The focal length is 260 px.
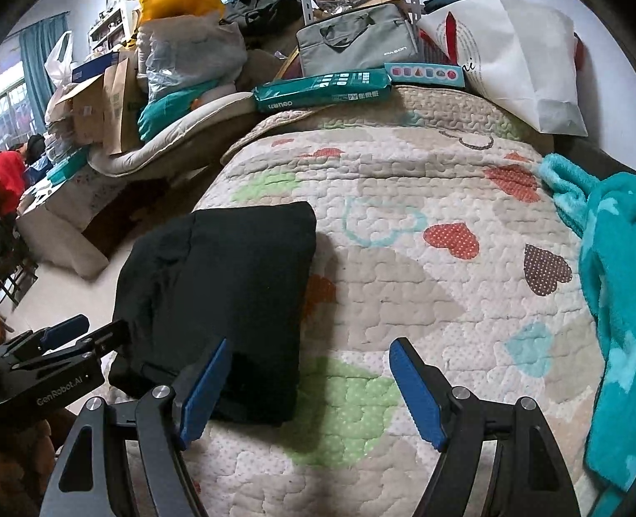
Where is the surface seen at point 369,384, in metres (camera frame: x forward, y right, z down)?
(0.158, 0.036, 0.086)

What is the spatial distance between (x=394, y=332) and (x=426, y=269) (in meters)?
0.08

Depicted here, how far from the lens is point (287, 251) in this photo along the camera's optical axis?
0.18 metres

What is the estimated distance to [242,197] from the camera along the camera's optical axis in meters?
0.34

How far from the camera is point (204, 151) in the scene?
0.55m

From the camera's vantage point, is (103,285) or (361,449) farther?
(103,285)

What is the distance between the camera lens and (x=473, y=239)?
241 mm

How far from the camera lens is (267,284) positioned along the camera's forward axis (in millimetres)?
160

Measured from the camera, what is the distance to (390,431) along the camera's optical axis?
0.13 meters

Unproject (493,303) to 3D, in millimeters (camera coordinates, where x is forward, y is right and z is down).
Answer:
(187, 157, 38)

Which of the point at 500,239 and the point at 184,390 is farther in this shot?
the point at 500,239

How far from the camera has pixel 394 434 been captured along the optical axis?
12.9 cm

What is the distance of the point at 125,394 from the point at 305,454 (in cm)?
17.1

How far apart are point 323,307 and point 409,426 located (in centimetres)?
11.6

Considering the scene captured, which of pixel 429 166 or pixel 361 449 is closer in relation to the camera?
pixel 361 449

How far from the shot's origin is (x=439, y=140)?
1.308 ft

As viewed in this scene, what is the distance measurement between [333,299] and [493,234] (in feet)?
0.66

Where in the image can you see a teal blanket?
(605, 297)
